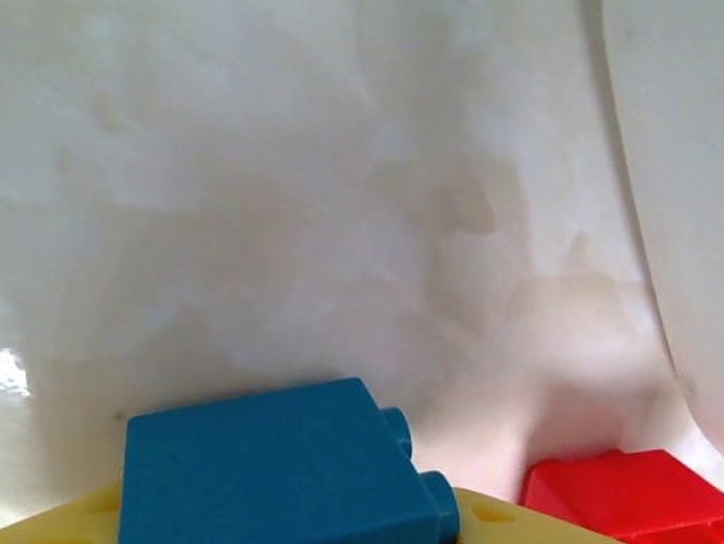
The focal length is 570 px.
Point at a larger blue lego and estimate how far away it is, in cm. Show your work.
Pixel: (284, 524)
Edge pixels: (120, 513), (457, 513)
Size in the image = 457 - 120 = 337 px
Real size: about 4.4 cm
Depth = focal length * real size / size in the image = 570 * 4.4 / 337 = 7.4 cm
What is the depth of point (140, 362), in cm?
9.0
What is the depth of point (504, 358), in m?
0.106
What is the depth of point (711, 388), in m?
0.121
